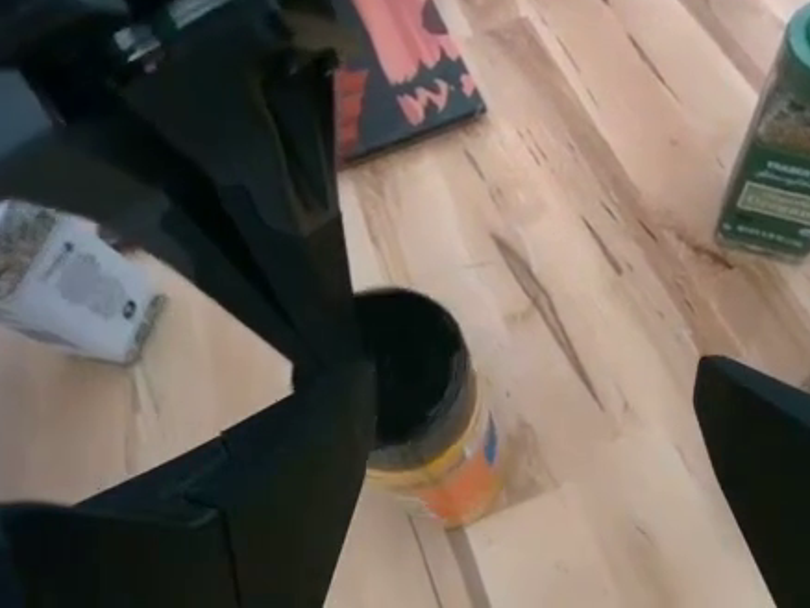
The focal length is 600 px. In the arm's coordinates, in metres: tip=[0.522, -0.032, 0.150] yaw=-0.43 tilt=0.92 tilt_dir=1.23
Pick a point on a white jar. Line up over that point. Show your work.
White jar: pixel (30, 276)
Where the gripper would land: (562, 529)
Error right in the picture ≈ -0.192 m
Error up in the picture ≈ 0.079 m
Picture right, in the arm's axes = (cos(yaw), sin(yaw)) = (cos(-0.43), sin(-0.43)) = (0.909, -0.417)
Picture up, in the arm's axes = (-sin(yaw), cos(yaw)) = (0.417, 0.909)
Move = error right · picture right + error up · picture up = -0.192 · (0.909, -0.417) + 0.079 · (0.417, 0.909) = (-0.142, 0.152) m
New position = tip + move = (0.522, -0.032) + (-0.142, 0.152) = (0.380, 0.120) m
Distance to move = √((-0.142)² + 0.152²) = 0.208 m
Lined up already (within 0.02 m)? 0.208 ≥ 0.02, so no
